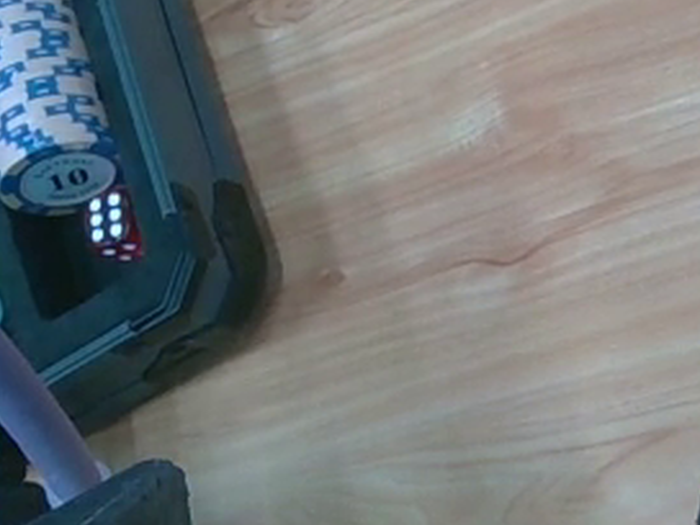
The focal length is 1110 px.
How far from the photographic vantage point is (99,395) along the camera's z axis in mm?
353

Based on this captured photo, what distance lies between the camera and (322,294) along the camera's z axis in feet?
1.16

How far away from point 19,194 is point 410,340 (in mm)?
124

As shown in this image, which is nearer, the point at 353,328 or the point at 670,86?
the point at 670,86

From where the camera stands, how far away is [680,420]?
11.37 inches

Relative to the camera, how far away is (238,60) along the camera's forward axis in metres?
0.39

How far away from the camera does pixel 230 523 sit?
0.35 m

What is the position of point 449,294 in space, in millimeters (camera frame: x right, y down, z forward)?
(31, 10, 331)

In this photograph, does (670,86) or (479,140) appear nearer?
(670,86)

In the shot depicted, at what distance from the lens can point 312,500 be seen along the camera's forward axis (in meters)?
0.34

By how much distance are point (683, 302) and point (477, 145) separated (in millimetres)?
81

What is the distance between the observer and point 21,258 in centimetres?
34.8

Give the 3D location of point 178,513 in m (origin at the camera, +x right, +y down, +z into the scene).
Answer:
(-0.022, 0.034, 0.148)

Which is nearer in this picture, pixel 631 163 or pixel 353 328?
pixel 631 163

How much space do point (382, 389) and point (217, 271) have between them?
0.06m

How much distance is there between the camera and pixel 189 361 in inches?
13.90

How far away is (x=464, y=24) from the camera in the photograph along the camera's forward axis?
0.35 m

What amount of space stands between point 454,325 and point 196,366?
8.9cm

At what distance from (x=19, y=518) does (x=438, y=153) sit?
0.532ft

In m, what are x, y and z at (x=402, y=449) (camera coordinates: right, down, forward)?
(0.016, 0.056, 0.328)

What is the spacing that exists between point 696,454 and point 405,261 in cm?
10.7
